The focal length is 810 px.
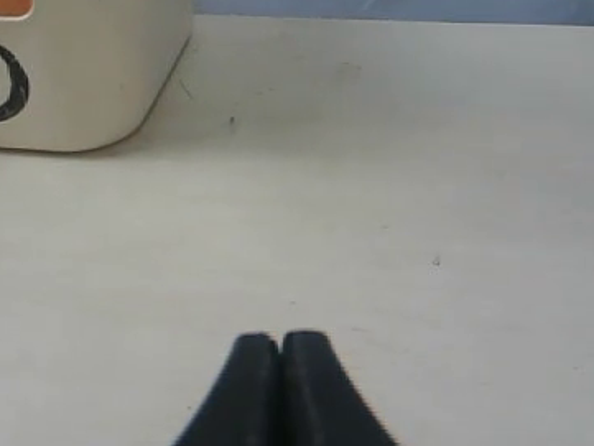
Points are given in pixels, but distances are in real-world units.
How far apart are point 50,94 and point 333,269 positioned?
0.626 feet

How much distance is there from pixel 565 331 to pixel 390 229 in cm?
10.5

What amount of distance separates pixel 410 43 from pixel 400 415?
375 mm

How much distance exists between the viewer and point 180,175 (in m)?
0.480

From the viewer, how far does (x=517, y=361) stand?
0.368 meters

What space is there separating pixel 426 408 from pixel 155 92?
297mm

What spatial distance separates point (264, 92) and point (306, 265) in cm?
19.1

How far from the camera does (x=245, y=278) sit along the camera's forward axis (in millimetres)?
406

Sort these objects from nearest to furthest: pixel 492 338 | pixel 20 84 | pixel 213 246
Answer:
pixel 492 338, pixel 213 246, pixel 20 84

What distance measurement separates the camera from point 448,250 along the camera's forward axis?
16.85 inches

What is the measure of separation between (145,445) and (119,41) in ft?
0.766

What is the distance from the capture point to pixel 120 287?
0.400m

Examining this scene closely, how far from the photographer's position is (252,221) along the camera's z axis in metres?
0.445

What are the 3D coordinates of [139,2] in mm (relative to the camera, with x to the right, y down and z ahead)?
(-93, -130, 469)

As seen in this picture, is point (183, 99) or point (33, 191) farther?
point (183, 99)

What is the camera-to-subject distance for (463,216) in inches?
17.86

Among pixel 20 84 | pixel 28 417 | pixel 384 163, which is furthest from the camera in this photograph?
pixel 384 163

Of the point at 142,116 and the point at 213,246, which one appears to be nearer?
the point at 213,246

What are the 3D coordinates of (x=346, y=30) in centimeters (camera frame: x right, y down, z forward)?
(4.1, -15.8, 65.9)

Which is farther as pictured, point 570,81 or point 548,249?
point 570,81

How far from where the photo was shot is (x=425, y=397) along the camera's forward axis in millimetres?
349

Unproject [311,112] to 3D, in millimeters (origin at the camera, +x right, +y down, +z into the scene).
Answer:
(10, -75, 546)

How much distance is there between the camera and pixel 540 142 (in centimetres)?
52.1
